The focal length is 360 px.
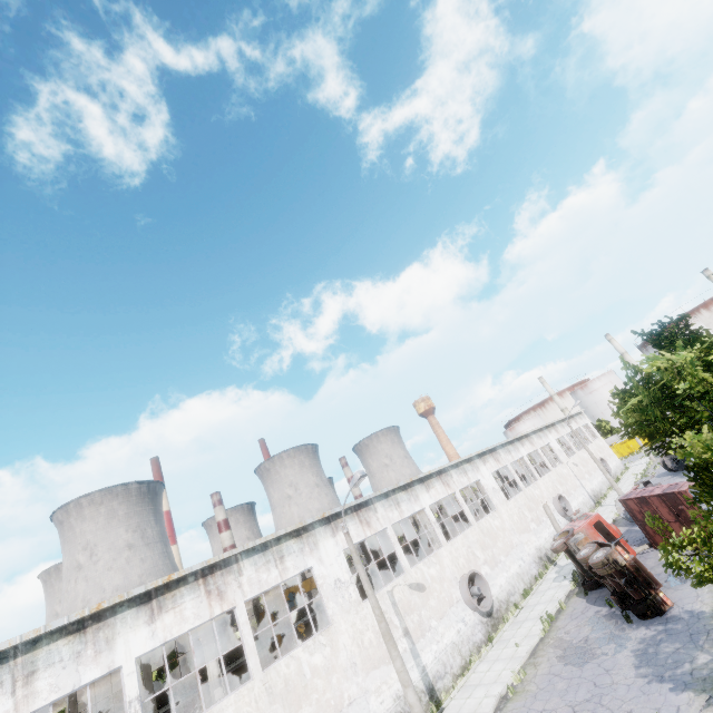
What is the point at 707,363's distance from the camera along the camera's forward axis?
26.0 feet

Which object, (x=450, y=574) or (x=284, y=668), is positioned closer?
(x=284, y=668)

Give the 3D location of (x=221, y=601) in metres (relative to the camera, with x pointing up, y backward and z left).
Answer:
(-10.21, -14.88, 5.65)

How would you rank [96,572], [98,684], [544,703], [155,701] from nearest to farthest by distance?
1. [544,703]
2. [155,701]
3. [98,684]
4. [96,572]

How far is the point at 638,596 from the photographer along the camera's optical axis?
16.0 meters

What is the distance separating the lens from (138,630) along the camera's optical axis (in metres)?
12.9

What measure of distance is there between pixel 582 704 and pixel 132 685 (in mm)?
15720

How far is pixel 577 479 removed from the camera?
4141 cm

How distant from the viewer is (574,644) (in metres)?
16.5

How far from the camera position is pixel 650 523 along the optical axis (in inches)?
351

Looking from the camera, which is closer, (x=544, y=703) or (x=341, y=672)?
(x=544, y=703)

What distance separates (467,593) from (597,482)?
105 feet

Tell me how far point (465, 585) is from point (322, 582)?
32.6 ft

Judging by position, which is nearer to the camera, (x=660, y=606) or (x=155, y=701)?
(x=660, y=606)

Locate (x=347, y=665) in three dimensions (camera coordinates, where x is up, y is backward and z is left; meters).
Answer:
(-13.98, -16.12, 0.43)

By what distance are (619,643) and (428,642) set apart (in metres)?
8.87

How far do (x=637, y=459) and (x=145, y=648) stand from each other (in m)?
68.2

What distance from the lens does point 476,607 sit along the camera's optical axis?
21562mm

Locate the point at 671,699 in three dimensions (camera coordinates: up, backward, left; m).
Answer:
(-10.68, -11.12, -9.81)

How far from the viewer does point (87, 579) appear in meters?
77.1

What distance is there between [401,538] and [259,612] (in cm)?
2819

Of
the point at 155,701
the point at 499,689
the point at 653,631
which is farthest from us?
the point at 155,701

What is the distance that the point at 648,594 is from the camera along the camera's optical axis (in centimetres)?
1562
